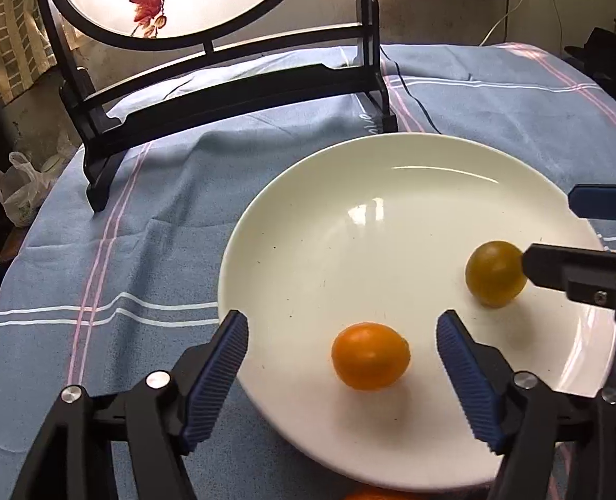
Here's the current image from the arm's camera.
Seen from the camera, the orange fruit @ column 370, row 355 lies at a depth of 14.2 cm.
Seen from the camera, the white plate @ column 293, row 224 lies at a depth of 23.4 cm.
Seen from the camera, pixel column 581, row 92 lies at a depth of 33.5 cm.
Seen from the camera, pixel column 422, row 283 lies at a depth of 19.7 cm.
